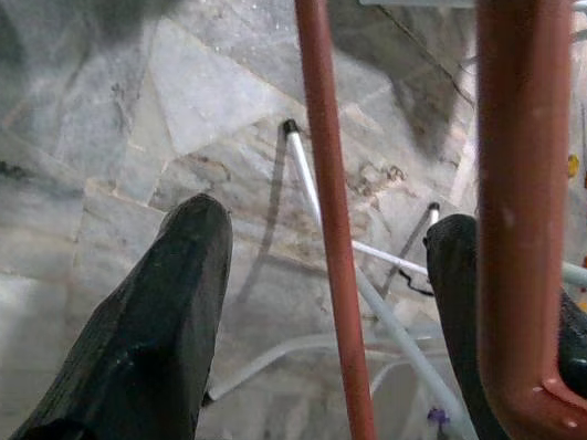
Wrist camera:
Looking at this photo, is point <111, 192> farther from the camera than point <261, 69>?
nope
Looking at this photo, is point <313, 395> farther from the camera than point <44, 344>?
yep
Looking at this photo, is point <434, 286> farther from the camera than point <72, 101>?
nope
So how far away from us is point <385, 112> in this picture?
1.087 metres
